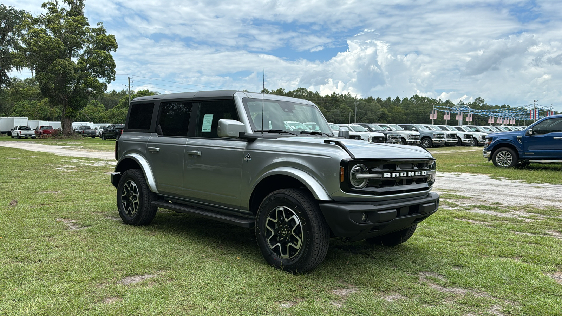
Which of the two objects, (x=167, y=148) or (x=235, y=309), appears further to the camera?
(x=167, y=148)

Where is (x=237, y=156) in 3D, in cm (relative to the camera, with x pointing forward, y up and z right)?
(477, 2, -50)

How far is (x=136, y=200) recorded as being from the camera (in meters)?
6.01

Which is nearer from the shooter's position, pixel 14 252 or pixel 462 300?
pixel 462 300

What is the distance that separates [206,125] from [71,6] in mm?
47461

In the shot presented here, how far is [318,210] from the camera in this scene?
4.05 meters

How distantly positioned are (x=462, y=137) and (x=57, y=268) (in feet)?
112

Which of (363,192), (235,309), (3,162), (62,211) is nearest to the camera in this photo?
(235,309)

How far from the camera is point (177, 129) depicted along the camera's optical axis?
5715mm

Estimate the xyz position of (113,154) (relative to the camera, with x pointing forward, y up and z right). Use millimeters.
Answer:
(21672, 191, -8671)

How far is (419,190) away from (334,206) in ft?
3.83

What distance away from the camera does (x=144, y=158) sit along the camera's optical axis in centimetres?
605

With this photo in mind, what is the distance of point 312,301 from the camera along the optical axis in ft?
11.5

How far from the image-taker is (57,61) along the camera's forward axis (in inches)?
1508

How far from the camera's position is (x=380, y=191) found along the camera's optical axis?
13.1ft

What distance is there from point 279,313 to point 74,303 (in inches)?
65.0

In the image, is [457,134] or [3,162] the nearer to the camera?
[3,162]

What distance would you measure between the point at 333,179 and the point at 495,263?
2.07m

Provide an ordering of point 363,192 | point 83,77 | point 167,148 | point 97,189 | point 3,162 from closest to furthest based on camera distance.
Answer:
point 363,192, point 167,148, point 97,189, point 3,162, point 83,77

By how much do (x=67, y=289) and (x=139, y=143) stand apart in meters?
2.85

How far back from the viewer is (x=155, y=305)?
11.0ft

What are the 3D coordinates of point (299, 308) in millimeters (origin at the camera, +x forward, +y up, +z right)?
(3369, -1207, 151)

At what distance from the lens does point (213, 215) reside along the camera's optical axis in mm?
4961
